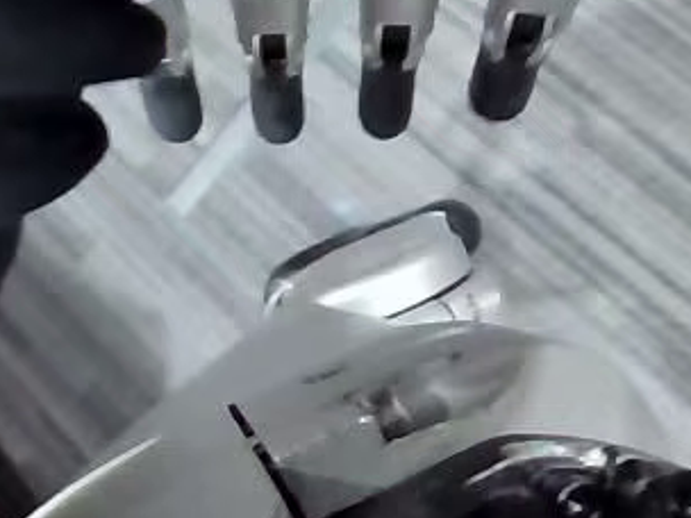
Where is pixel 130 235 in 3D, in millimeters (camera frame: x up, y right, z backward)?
(22, -200, -626)

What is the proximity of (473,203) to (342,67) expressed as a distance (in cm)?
16.8

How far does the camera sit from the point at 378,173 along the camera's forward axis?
60.0 cm

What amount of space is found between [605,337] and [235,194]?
0.333 metres

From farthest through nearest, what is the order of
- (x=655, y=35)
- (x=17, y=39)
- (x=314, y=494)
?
(x=655, y=35) → (x=314, y=494) → (x=17, y=39)

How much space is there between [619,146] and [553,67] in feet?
0.276

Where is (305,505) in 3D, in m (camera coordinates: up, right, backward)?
(-0.050, -0.008, -0.138)

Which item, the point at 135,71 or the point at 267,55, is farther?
the point at 267,55

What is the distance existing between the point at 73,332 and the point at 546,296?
422 millimetres

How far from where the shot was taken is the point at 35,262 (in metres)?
0.637

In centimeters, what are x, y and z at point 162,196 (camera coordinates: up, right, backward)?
(5.8, -16.9, -62.6)

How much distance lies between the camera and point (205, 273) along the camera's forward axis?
0.613 m

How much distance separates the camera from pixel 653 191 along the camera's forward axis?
0.567 metres

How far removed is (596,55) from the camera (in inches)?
22.96

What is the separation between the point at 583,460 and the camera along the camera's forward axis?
0.494ft

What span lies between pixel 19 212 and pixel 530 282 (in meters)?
0.542

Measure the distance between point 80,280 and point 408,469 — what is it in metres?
0.544

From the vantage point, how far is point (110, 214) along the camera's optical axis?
0.631m

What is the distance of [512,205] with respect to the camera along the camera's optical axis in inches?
22.88

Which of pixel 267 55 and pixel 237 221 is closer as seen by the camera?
pixel 267 55

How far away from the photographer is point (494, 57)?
169mm

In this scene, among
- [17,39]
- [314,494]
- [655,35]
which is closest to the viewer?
[17,39]

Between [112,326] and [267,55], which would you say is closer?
[267,55]
